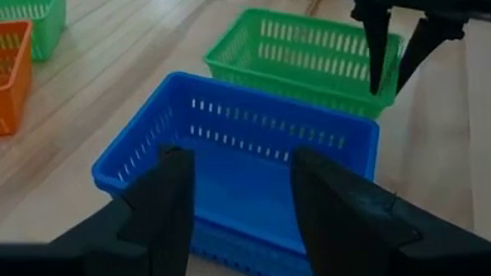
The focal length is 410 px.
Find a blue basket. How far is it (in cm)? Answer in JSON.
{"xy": [233, 150], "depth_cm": 33.5}
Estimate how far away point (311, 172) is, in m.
0.09
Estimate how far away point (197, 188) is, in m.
0.31
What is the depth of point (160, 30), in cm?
50.9
